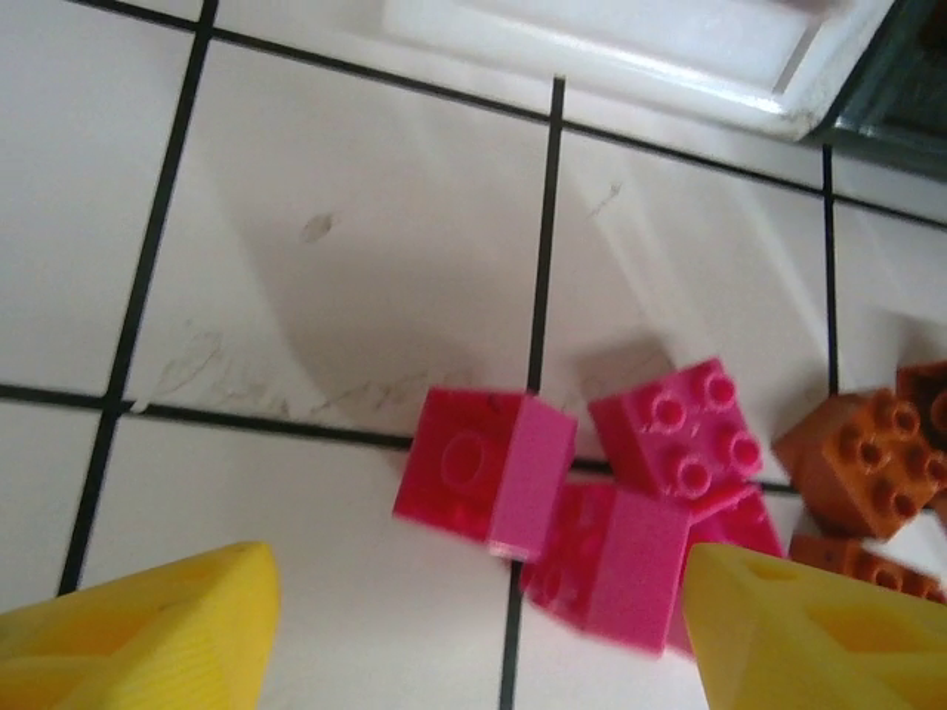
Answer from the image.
> Width across the magenta-pink lego at (x=491, y=454), please. I need it in millimeters. A rough figure will do.
35 millimetres
> Width across the pink brick at (x=678, y=443), please. I need it in millimeters. A rough figure will do.
35 millimetres
> depth of the magenta-pink lego at (x=491, y=454)
I need it in millimeters. A rough figure will do.
121 millimetres
> How far into the scene is the orange brick at (x=863, y=466), counting from the camera? I need it in millimeters. A rough figure will do.
153 millimetres
